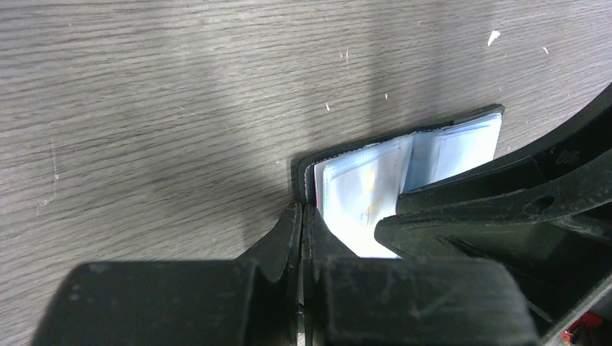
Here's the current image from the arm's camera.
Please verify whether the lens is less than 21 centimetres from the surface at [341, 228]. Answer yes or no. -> yes
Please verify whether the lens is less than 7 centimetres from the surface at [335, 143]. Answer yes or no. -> no
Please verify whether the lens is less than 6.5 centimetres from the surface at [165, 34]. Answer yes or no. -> no
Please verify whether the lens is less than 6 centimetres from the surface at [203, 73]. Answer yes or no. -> no
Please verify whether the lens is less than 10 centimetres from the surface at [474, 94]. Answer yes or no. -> no
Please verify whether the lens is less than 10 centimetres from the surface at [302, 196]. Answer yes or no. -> no
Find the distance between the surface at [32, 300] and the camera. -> 10.7 centimetres
